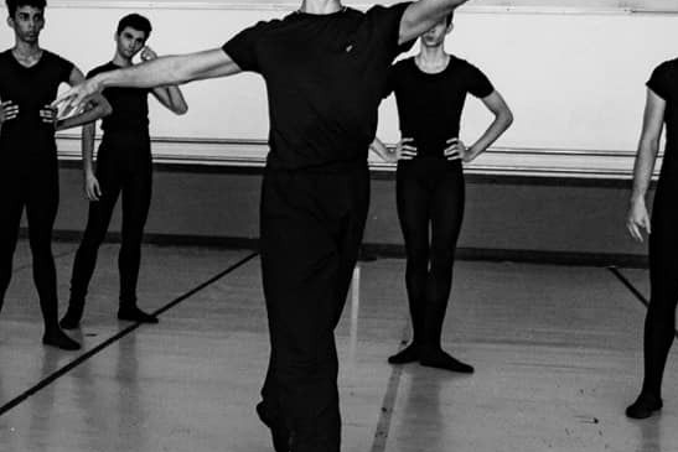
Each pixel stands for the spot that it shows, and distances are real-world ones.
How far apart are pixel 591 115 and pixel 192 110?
348 centimetres

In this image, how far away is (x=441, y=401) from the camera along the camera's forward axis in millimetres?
5117

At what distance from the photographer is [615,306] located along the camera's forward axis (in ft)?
26.7

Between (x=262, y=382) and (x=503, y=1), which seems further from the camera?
(x=503, y=1)

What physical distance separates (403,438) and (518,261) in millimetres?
6329

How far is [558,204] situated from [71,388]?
6.31 meters

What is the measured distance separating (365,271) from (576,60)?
104 inches

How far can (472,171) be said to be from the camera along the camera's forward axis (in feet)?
35.2

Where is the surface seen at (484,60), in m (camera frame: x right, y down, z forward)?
(1.24, -1.42, 10.61)

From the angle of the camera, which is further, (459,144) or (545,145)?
(545,145)

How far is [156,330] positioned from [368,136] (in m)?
3.34

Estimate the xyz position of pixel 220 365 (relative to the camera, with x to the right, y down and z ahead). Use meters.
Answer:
(-0.55, 0.65, 5.69)

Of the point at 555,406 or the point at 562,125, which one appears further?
the point at 562,125

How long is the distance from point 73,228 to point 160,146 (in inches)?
43.6

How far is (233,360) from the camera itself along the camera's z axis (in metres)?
5.82

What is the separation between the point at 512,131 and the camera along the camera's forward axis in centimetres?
1063

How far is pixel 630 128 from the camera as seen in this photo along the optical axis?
10502 mm

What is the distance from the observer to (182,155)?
1103 centimetres

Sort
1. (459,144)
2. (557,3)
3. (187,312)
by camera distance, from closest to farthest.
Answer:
1. (459,144)
2. (187,312)
3. (557,3)

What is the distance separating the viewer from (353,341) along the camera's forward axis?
21.3 ft

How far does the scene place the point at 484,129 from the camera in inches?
418

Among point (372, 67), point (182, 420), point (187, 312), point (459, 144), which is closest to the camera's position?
point (372, 67)

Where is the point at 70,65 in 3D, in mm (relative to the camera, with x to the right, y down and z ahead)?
(-1334, -799, 6067)
